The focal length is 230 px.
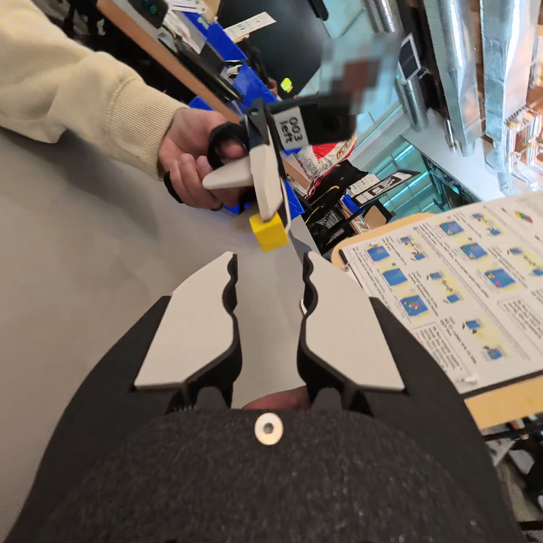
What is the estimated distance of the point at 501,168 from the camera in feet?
12.71

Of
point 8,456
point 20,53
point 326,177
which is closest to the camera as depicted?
point 8,456

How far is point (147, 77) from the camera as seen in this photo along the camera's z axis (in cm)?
71.4

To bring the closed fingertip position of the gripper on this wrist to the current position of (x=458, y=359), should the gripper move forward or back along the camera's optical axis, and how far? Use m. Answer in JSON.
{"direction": "forward", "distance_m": 0.182}

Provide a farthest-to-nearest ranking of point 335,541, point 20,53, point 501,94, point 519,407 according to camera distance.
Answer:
1. point 501,94
2. point 519,407
3. point 20,53
4. point 335,541

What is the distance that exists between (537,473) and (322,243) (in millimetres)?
5109

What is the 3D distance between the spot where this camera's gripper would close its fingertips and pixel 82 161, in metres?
0.33

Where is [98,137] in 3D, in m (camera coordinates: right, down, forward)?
(-0.183, -0.142, 0.242)

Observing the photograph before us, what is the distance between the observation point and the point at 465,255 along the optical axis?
39.7 centimetres

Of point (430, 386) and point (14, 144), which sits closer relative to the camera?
point (430, 386)

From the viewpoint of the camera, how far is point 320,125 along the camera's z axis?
230 mm

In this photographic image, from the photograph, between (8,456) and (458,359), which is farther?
(458,359)

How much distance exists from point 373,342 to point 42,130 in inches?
14.80

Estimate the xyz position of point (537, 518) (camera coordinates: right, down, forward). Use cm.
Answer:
(392.3, 363.9, 336.0)

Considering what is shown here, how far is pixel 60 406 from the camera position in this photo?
163mm

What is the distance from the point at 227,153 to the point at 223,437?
0.618 feet

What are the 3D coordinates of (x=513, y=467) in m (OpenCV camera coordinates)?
(4.271, 3.453, 4.017)

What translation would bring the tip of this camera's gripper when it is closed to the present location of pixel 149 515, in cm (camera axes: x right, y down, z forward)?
(-2.0, 5.1, -10.5)

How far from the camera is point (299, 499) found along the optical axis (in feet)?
0.13

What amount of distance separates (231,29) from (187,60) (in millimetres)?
1790

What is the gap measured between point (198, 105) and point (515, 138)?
16.144 ft

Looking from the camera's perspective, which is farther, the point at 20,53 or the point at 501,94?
the point at 501,94

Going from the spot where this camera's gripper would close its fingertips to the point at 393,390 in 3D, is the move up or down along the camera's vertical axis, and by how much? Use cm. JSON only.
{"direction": "down", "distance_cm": 4.1}

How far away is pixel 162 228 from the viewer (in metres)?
0.34

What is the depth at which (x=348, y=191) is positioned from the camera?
287.6cm

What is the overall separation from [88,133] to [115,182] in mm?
91

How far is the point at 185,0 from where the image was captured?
0.88 meters
